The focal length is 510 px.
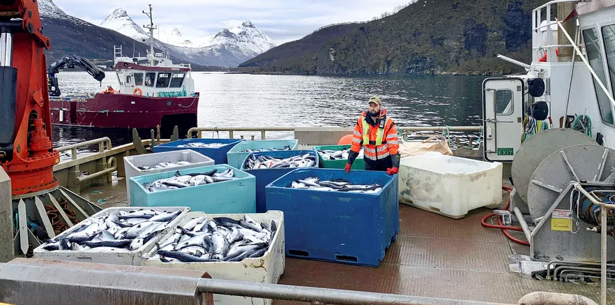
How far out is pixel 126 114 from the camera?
34.6 metres

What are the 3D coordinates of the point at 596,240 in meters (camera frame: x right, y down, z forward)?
(2.93, 0.89, 5.26)

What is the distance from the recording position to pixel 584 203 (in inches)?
199

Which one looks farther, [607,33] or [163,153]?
[163,153]

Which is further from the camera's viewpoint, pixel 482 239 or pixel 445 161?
pixel 445 161

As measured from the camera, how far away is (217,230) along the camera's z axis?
4989 millimetres

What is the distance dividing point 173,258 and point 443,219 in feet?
14.3

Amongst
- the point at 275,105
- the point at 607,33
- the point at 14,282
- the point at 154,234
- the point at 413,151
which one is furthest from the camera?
the point at 275,105

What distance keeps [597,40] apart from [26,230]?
7175 millimetres

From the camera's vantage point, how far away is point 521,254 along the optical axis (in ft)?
19.7

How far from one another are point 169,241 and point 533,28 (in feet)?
24.4

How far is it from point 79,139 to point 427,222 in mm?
36175

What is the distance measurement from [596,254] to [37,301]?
5082 mm

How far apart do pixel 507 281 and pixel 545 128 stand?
3.13 metres

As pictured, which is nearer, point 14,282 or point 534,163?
point 14,282

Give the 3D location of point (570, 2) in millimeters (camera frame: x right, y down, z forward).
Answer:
(3440, -1965, 6827)

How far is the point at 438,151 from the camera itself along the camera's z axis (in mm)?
9484

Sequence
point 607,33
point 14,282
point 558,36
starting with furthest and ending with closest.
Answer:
point 558,36, point 607,33, point 14,282

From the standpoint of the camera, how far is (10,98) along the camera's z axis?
5.78 metres

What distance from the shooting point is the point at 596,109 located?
21.8 ft

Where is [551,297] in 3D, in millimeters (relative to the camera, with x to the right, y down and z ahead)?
(1364, 812, 2898)

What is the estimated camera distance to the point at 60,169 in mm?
9357

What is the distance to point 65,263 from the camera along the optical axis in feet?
10.3
